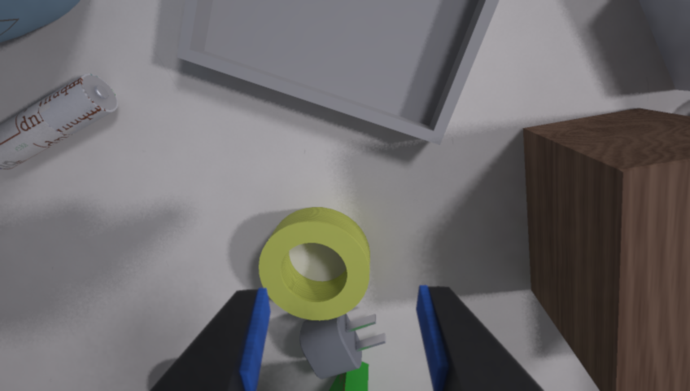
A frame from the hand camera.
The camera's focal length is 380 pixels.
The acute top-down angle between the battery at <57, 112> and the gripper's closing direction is 25 degrees.
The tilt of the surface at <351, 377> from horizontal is 90 degrees.
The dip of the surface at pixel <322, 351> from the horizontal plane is 2 degrees.
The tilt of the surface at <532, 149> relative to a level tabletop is 90 degrees.
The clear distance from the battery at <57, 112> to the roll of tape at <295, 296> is 0.09 meters.
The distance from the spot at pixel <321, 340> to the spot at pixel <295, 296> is 0.03 meters.
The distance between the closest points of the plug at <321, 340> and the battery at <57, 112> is 0.14 meters.
